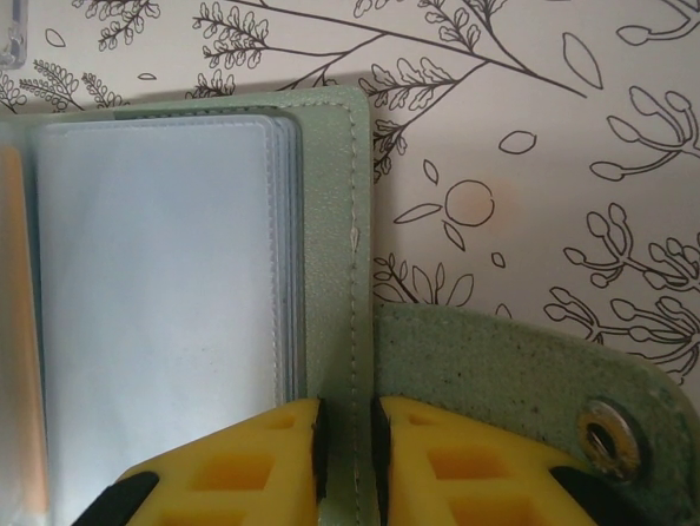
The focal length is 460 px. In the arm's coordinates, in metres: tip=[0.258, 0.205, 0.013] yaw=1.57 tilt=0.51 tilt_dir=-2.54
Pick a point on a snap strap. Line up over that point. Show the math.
Snap strap: at (519, 374)
Where the gripper would land: (351, 418)
Error right in the picture ≈ 0.031 m
Error up in the picture ≈ 0.014 m
Picture right, in the arm's axes = (cos(yaw), sin(yaw)) = (cos(1.57), sin(1.57)) = (0.001, 1.000)
Picture up, in the arm's axes = (-sin(yaw), cos(yaw)) = (-1.000, 0.001)
Move = error right × picture right + error up × picture up = 0.031 × (0.001, 1.000) + 0.014 × (-1.000, 0.001) = (-0.014, 0.031) m
Goal = tip + move = (0.258, 0.205) + (-0.014, 0.031) = (0.244, 0.236) m
Distance to move = √((-0.014)² + 0.031²) = 0.034 m
Already lined up (within 0.02 m)? 0.034 ≥ 0.02, so no
